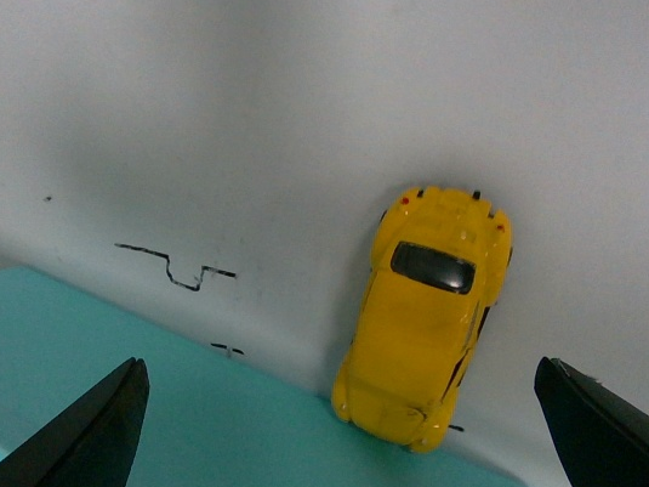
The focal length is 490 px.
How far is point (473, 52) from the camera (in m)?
0.16
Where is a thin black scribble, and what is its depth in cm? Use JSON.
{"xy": [169, 273], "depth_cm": 24.0}
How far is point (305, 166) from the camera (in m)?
0.20
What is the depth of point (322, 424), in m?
0.21
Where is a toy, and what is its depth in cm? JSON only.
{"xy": [428, 313], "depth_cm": 15.3}
